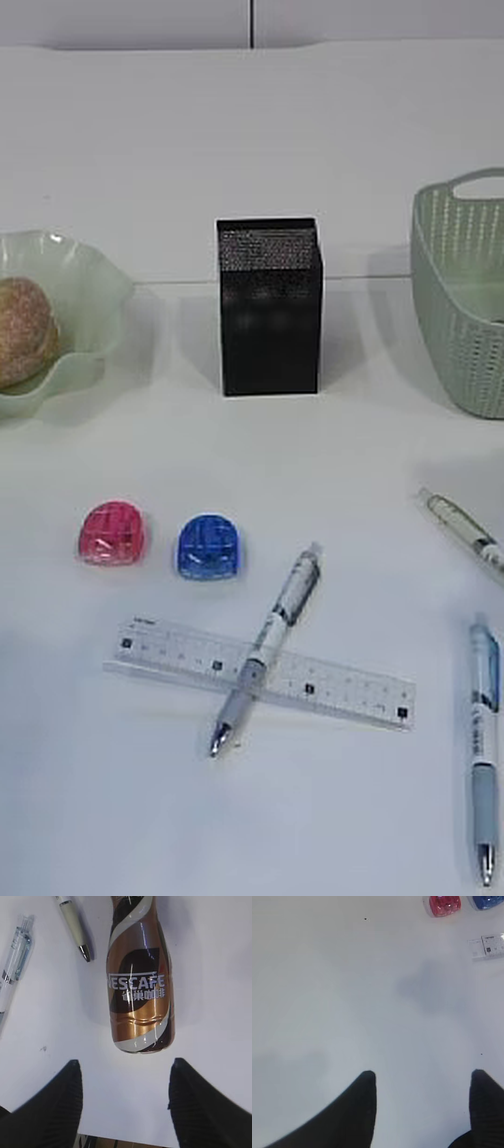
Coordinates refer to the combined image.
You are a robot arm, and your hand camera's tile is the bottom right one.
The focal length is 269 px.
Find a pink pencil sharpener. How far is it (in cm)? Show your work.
Location: (443, 904)
Edges: (429, 906), (461, 906)
Span in the image = 461 - 429 = 32 px
Actual span ≈ 4.1 cm
Depth = focal length × actual span / span in the image = 269 × 4.1 / 32 = 34.5 cm
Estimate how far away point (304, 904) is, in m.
0.347
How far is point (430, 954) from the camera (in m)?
0.348
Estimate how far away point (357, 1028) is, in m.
0.322
